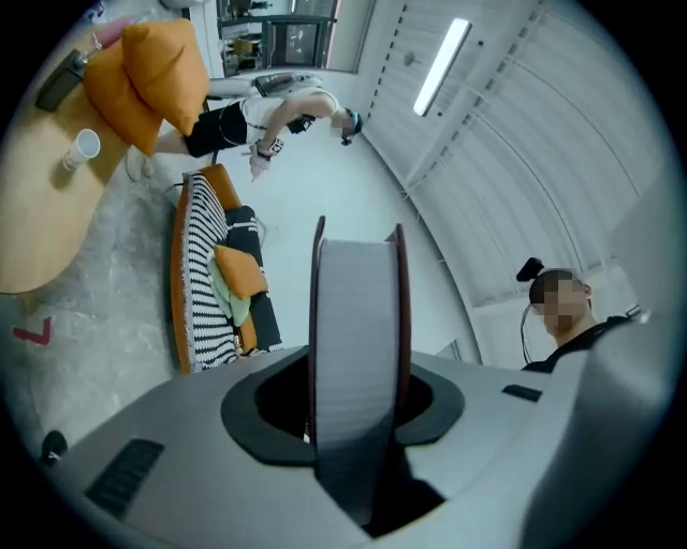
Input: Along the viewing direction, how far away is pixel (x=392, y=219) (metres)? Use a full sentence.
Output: The distance from the camera to pixel (x=392, y=219) is 2.01 m.
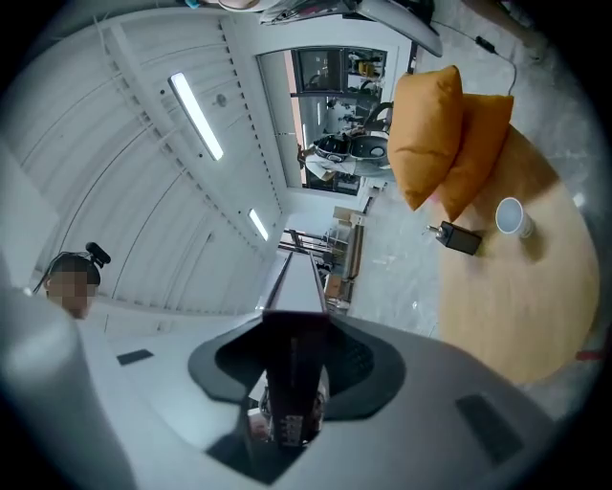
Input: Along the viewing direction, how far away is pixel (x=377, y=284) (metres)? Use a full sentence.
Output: The distance from the camera to pixel (x=377, y=284) is 2.13 m.
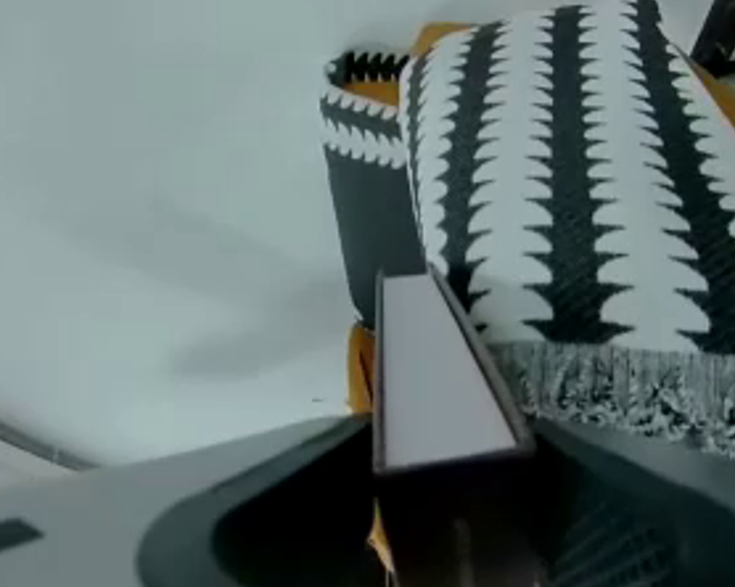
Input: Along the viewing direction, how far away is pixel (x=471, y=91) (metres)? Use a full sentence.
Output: The distance from the camera to pixel (x=471, y=91) is 0.25 m.
